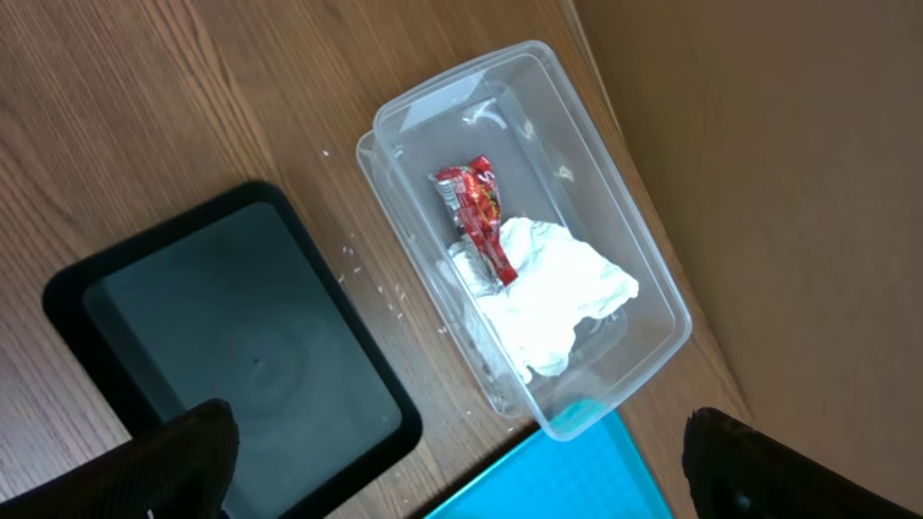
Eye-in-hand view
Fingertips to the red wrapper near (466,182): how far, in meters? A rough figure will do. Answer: ~0.39 m
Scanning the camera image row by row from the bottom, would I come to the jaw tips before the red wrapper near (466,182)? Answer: yes
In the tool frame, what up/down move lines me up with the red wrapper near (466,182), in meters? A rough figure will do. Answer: 0.06 m down
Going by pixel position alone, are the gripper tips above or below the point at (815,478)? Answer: above
